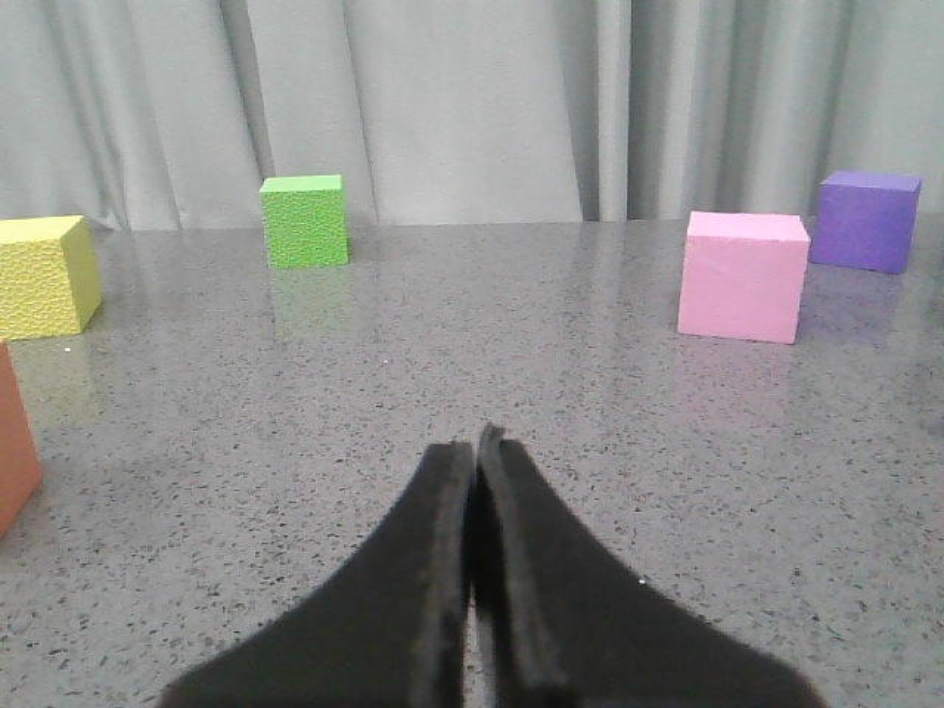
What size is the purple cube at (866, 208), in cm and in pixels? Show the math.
Real size ≈ 7.2 cm
Edge pixels: (857, 267), (872, 173)
Size in pixels = sqrt((872 - 857)^2 + (267 - 173)^2) = 95 px
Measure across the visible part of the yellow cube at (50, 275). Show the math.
Real size ≈ 7.5 cm
Edge pixels: (50, 217), (50, 335)
Size in pixels = 335 - 217 = 118 px
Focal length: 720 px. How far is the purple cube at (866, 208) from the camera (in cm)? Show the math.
Depth = focal length * real size / size in pixels = 720 * 7.2 / 95 = 54.6 cm
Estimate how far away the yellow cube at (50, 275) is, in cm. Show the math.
Depth = focal length * real size / size in pixels = 720 * 7.5 / 118 = 45.8 cm
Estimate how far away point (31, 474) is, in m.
0.287
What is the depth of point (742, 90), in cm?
69.1
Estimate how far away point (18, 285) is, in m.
0.426
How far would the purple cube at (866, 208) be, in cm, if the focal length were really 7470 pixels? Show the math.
Depth = focal length * real size / size in pixels = 7470 * 7.2 / 95 = 566.1 cm
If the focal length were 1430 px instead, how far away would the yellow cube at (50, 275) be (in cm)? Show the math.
Depth = focal length * real size / size in pixels = 1430 * 7.5 / 118 = 90.9 cm
